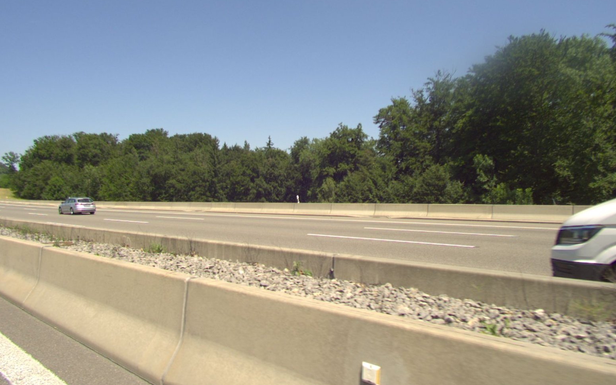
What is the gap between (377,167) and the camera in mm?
65817

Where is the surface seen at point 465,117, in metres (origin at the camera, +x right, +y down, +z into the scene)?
(20.88, -9.73, 54.06)

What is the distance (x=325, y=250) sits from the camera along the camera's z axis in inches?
414

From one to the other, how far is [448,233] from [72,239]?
11912 millimetres

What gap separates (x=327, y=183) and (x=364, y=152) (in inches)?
319

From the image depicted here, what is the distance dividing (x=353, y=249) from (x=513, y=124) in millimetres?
45556

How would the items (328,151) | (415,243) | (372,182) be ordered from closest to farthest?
(415,243) → (372,182) → (328,151)

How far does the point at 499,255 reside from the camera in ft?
30.8

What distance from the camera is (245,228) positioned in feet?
59.0

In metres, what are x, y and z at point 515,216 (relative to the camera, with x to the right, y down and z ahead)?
(10.56, 1.20, 20.85)

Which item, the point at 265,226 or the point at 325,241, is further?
the point at 265,226

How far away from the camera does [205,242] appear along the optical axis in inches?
488

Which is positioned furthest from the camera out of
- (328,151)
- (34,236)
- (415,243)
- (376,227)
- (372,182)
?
(328,151)

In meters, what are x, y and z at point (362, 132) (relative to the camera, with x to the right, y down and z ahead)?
(9.39, -10.04, 69.05)

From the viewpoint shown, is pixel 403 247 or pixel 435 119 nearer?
pixel 403 247

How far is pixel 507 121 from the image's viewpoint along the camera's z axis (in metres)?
48.8

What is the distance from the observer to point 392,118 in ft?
244

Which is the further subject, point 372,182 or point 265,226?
point 372,182

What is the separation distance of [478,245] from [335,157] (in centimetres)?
5880

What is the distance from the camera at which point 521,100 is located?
151ft

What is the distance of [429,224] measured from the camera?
62.2 ft

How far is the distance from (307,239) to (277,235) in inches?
80.4

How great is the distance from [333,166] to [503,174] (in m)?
29.7
